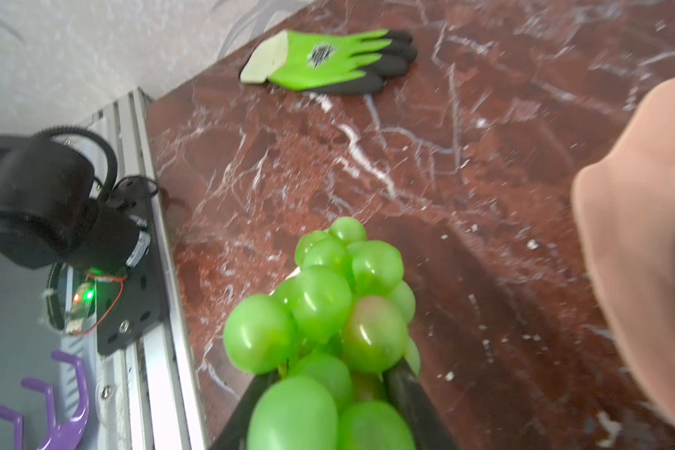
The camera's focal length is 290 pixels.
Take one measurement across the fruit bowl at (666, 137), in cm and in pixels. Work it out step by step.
Physical span ≈ 18.6 cm
Edges: (664, 82), (664, 415)
Span in the image = 415 - 82 = 333 px
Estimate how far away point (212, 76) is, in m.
0.48
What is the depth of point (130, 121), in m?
0.48
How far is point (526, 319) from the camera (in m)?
0.21
